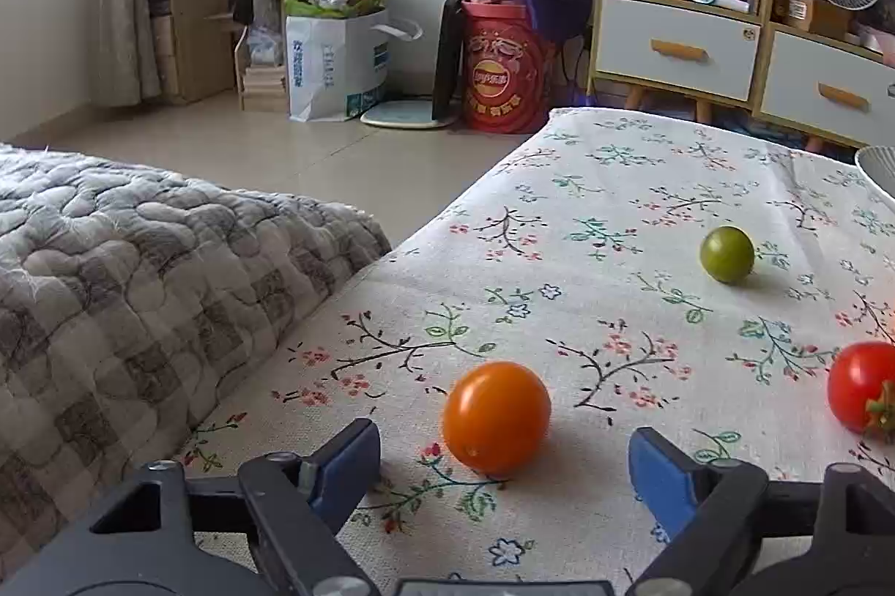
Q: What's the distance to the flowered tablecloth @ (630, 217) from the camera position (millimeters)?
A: around 301 millimeters
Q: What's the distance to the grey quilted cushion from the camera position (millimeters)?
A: around 144 millimeters
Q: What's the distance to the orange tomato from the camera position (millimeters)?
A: around 149 millimeters
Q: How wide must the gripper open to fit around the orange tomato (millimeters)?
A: around 31 millimeters
